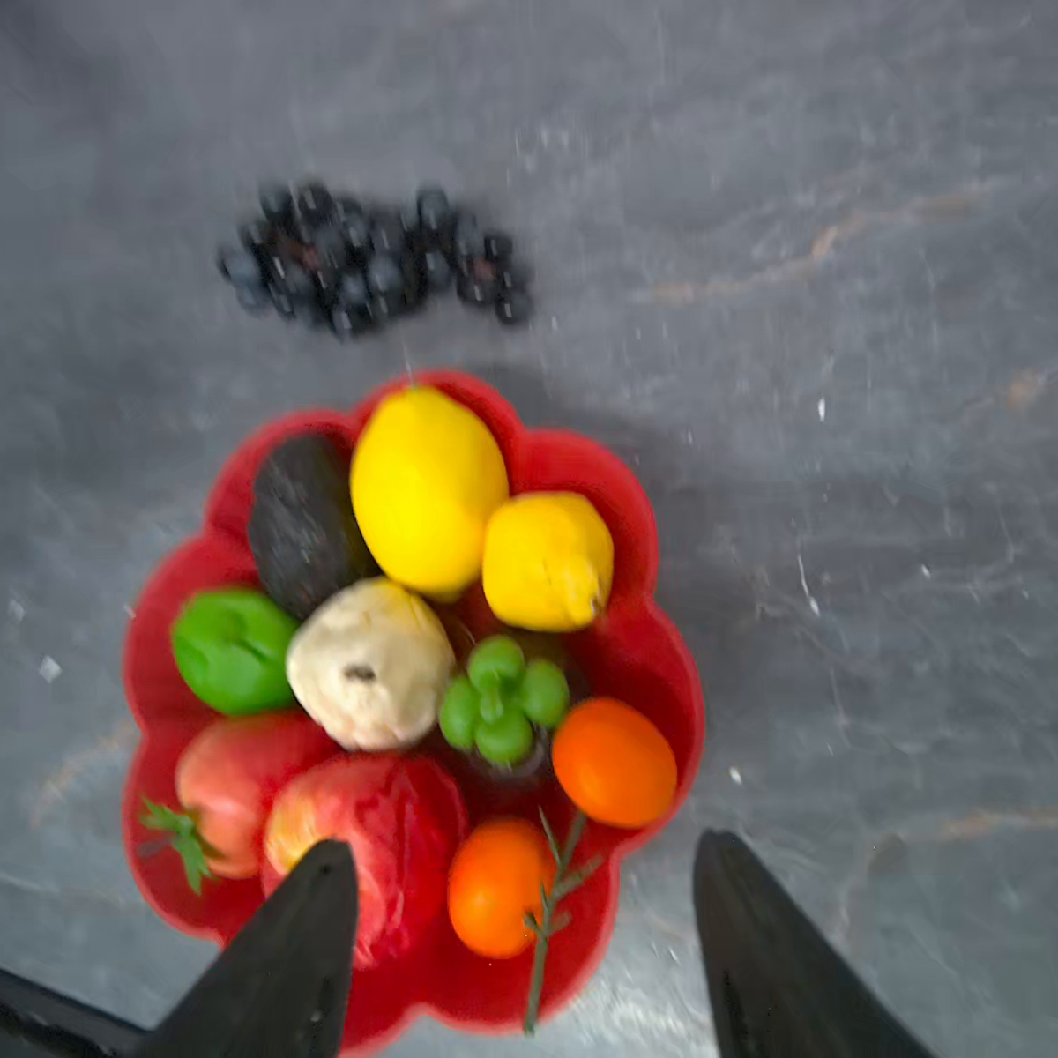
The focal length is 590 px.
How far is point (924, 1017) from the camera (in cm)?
22.2
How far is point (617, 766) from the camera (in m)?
0.203
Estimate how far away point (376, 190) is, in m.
0.381
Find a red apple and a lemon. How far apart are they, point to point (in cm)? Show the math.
Red apple: at (385, 802), depth ≈ 21.1 cm
Lemon: at (427, 479), depth ≈ 23.9 cm
Difference in the image plane ≈ 11.0 cm
Depth difference = 23.9 − 21.1 = 2.8 cm
Straight-line distance = √(difference in the image plane² + depth difference²) = √(11.0² + 2.8²) = 11.4 cm
